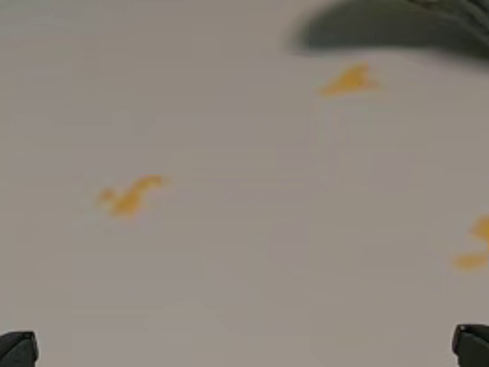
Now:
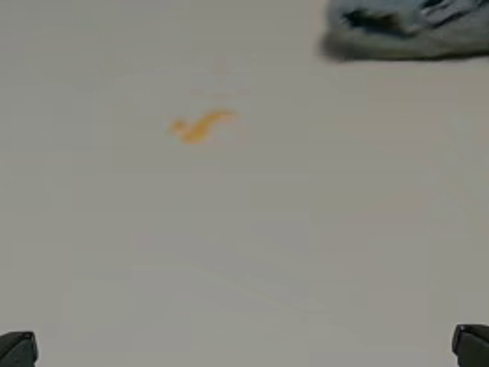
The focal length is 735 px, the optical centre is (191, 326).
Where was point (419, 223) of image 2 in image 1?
[366, 288]
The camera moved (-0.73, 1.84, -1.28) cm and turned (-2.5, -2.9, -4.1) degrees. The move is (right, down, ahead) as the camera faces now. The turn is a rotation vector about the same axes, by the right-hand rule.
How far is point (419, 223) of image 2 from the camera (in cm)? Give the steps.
Same point in image 1: (366, 288)
Lens distortion: small
With the camera's turn undone = (366, 288) rotated by (2.5, 2.9, 4.1) degrees = (410, 269)
Disparity in y = 269 - 223 = 46 px
Pixels from centre = 269 - 326 = -57 px
Depth = (focal length × move down - pixels from centre × move ahead) / disparity = (735 × 1.84 - (-57) × (-1.28)) / 46 = (1352.4 - 72.96) / 46 = 1279.44 / 46 = 27.8 cm
